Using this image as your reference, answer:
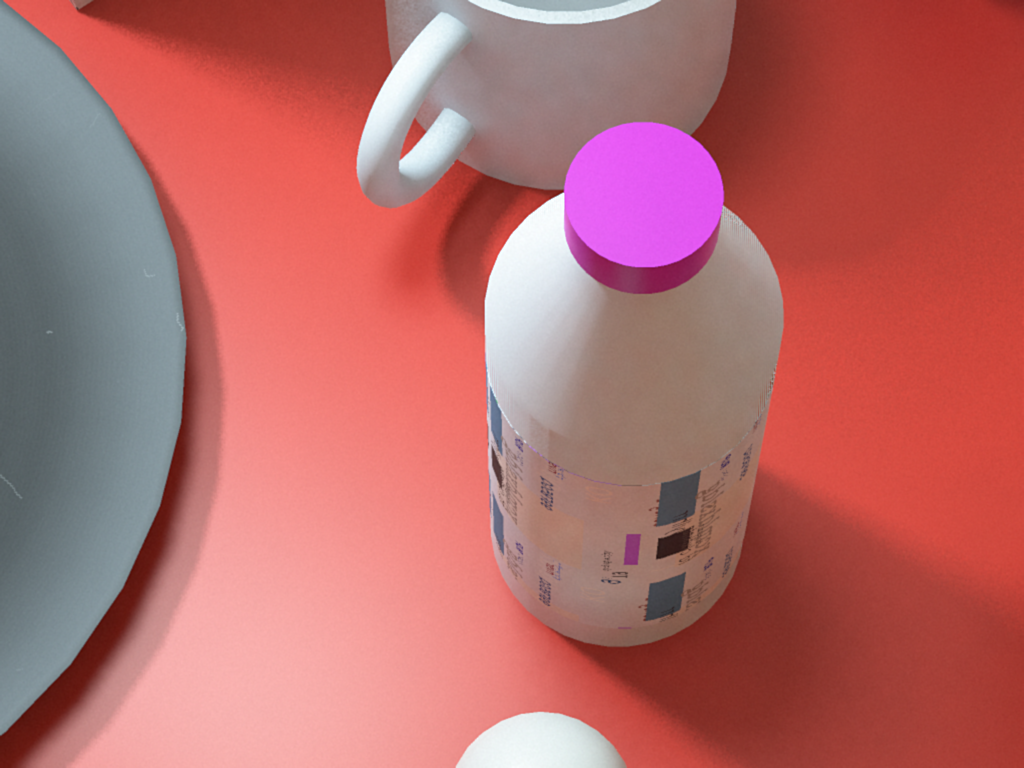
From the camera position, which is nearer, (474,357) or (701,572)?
(701,572)

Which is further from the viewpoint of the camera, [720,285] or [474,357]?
[474,357]

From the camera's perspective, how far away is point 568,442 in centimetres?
67.5

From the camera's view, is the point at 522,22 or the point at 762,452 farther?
the point at 762,452

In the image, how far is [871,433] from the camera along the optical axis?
2.679ft

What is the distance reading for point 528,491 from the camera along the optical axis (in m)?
0.719

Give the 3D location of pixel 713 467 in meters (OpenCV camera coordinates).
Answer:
(0.042, 0.017, 0.694)

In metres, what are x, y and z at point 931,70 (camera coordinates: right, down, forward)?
(0.107, -0.080, 0.852)

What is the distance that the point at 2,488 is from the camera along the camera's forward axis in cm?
80.4

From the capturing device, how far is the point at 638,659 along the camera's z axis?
31.34 inches

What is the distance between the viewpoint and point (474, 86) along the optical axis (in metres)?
0.798

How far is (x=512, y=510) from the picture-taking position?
0.744 metres

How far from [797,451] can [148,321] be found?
6.34 inches

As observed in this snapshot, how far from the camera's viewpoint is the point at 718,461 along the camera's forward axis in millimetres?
692

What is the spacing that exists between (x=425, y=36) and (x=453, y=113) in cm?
5.3

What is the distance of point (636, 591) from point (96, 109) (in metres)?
0.188

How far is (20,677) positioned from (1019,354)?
0.839ft

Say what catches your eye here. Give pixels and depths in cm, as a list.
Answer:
- mug (533, 84): 78.6 cm
